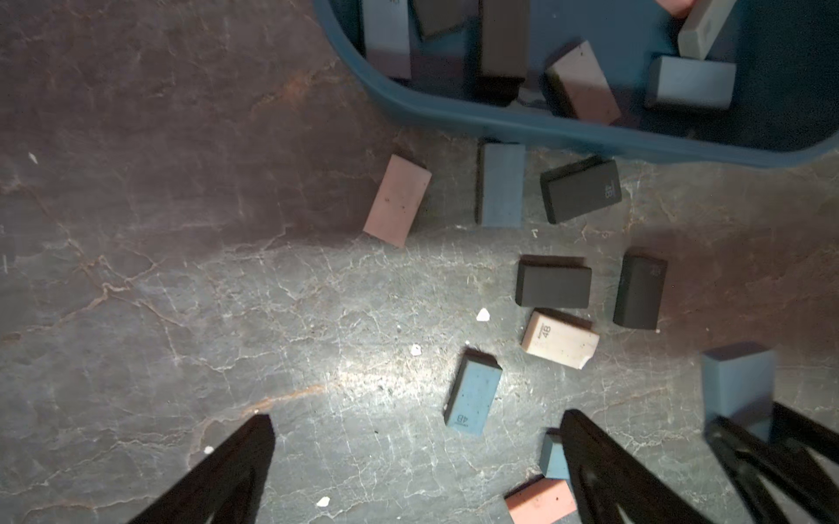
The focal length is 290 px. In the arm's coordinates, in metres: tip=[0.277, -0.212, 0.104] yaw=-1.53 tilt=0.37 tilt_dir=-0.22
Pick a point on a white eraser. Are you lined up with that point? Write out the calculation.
White eraser: at (559, 339)
Where the gripper would land: (401, 327)
Gap right in the picture ~ 0.100 m
Gap up in the picture ~ -0.007 m
Picture right, in the arm's axes = (cos(yaw), sin(yaw)) = (cos(-1.53), sin(-1.53)) = (0.041, -0.999)
Picture up, in the arm's axes = (-sin(yaw), cos(yaw)) = (0.999, 0.041)
Move = gap right * picture right + gap up * picture up = 0.100 * (0.041, -0.999) + (-0.007) * (0.999, 0.041) = (-0.003, -0.100) m
Goal = tip + move = (0.277, -0.212) + (-0.003, -0.100) = (0.274, -0.312) m
Distance to move = sqrt((-0.003)**2 + (-0.100)**2) = 0.100 m
Lined up (within 0.02 m)? 0.100 >= 0.02, so no
